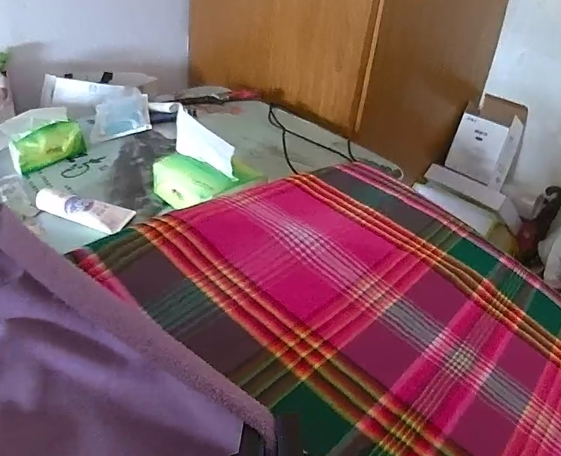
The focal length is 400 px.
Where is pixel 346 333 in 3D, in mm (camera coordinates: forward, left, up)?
(237, -40, -63)

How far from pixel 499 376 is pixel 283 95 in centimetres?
92.4

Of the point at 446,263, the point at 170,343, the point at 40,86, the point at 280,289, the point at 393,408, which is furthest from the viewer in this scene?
the point at 40,86

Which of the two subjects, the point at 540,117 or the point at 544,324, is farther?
the point at 540,117

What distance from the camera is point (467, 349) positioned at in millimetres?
236

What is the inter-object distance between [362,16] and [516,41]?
59.1 cm

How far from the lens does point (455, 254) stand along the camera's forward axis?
1.029ft

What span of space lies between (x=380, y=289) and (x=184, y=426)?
0.17m

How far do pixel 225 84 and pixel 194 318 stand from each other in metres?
1.14

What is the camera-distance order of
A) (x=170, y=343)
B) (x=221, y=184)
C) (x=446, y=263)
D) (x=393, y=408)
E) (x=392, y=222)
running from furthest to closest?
(x=221, y=184) > (x=392, y=222) > (x=446, y=263) > (x=393, y=408) > (x=170, y=343)

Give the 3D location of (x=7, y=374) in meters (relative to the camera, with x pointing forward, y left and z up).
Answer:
(0.174, 0.151, -0.071)

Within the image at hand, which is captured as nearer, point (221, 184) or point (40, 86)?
point (221, 184)

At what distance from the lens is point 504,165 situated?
104.5 centimetres

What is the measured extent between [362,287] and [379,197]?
128 mm

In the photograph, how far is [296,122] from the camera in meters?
0.83

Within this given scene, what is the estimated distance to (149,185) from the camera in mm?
596

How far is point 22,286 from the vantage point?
0.658ft

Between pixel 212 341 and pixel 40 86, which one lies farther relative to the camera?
pixel 40 86

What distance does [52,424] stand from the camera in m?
0.16

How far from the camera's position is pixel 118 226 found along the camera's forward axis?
50.1 cm

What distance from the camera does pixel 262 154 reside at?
0.69 meters

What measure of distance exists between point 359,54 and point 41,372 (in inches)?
32.18

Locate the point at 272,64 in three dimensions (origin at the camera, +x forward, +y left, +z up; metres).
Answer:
(1.022, 0.020, 0.442)
